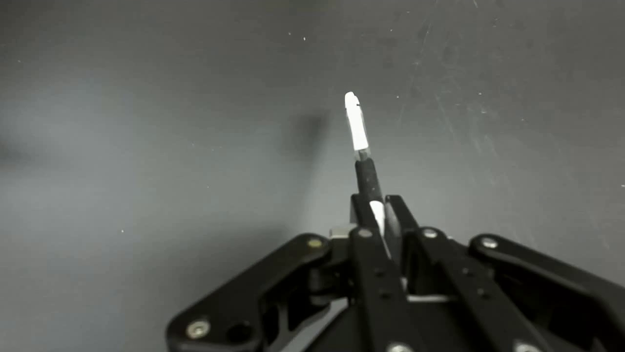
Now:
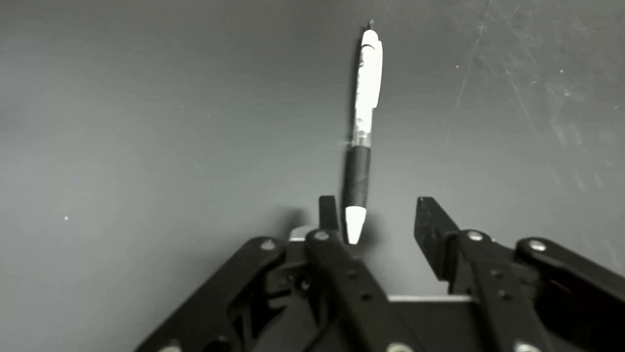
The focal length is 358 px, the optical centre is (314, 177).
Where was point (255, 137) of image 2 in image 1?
[248, 162]
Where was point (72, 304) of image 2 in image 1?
[131, 288]
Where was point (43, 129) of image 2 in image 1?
[97, 167]
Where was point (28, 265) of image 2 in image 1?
[98, 263]
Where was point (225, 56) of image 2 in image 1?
[222, 102]
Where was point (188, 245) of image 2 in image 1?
[205, 243]
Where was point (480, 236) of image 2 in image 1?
on the gripper
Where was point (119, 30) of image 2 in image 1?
[142, 87]
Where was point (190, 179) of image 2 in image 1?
[204, 196]
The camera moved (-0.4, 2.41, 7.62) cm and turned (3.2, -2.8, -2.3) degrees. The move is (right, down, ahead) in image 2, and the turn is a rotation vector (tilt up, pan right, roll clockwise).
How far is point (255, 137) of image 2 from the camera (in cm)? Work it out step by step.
Match in image 1: (248, 162)
Lens distortion: small
Without the rotation = (248, 162) rotated by (-3.2, 2.8, 2.3) degrees = (266, 180)
Shift in y = 180 - 137 = 43 px
Pixels from centre = 180 - 177 = 3 px
Depth = (focal length * move down - pixels from centre * move ahead) / shift = (358 * 2.41 - 3 * 7.62) / 43 = (862.78 - 22.86) / 43 = 839.92 / 43 = 19.5 cm
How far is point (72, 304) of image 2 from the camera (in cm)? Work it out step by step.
Match in image 1: (131, 288)
Lens distortion: small
Without the rotation = (131, 288) rotated by (-3.2, 2.8, 2.3) degrees = (145, 300)
Shift in x = 145 - 72 = 73 px
Pixels from centre = 145 - 314 = -169 px
Depth = (focal length * move right - pixels from centre * move ahead) / shift = (358 * (-0.4) - (-169) * 7.62) / 73 = (-143.2 - (-1287.78)) / 73 = 1144.58 / 73 = 15.7 cm
